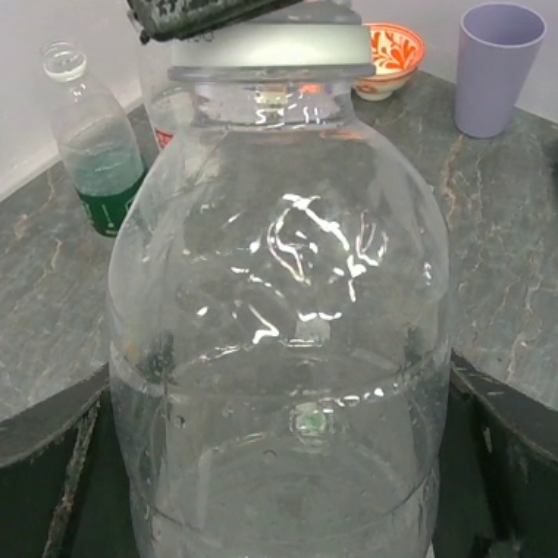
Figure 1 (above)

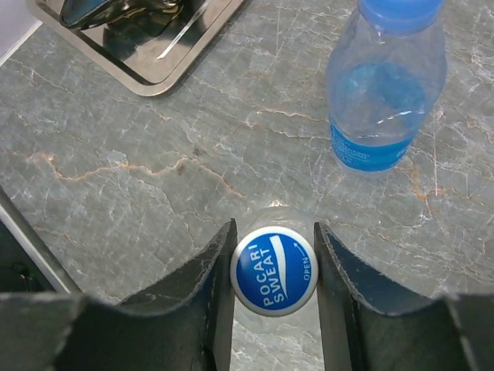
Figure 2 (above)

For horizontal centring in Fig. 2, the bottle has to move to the left.
